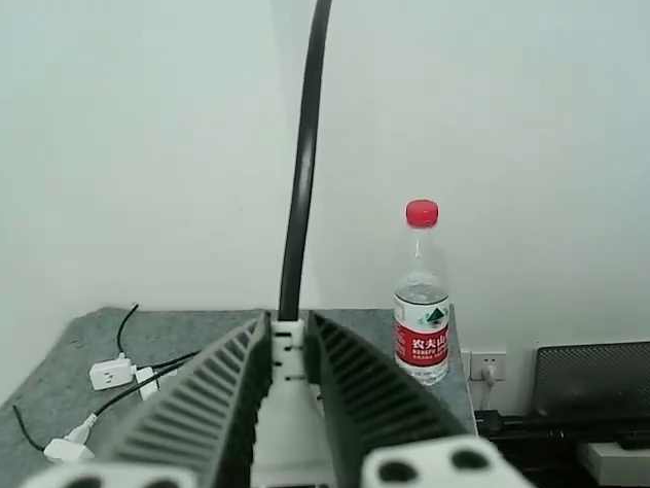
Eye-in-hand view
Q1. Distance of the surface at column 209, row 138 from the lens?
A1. 57.3 centimeters

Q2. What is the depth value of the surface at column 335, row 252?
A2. 66.0 centimeters

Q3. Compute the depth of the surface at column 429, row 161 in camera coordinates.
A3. 58.7 centimeters

